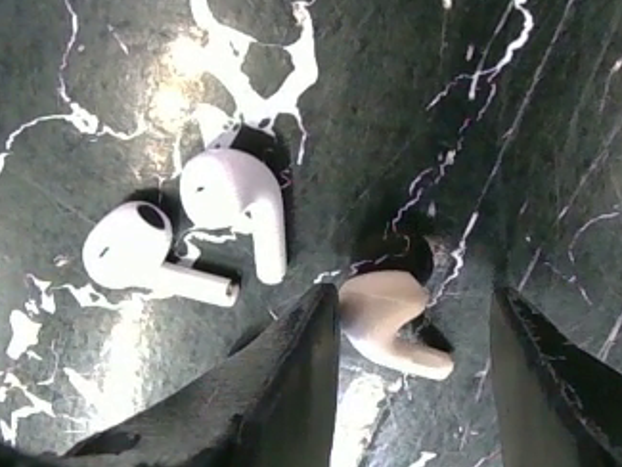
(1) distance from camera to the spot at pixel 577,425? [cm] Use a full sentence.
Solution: Measured from the camera, the spot at pixel 577,425 is 7.5 centimetres away.
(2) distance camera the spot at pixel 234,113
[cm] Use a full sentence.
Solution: The spot at pixel 234,113 has a depth from the camera of 14.9 centimetres.
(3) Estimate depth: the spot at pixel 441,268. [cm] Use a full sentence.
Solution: The spot at pixel 441,268 appears at a camera distance of 15.5 centimetres.
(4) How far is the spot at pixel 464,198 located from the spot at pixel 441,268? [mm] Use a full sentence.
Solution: Measured in 3D, the distance from the spot at pixel 464,198 to the spot at pixel 441,268 is 17 millimetres.
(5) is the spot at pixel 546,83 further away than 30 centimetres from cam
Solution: no
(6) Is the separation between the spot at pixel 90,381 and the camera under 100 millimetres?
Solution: no
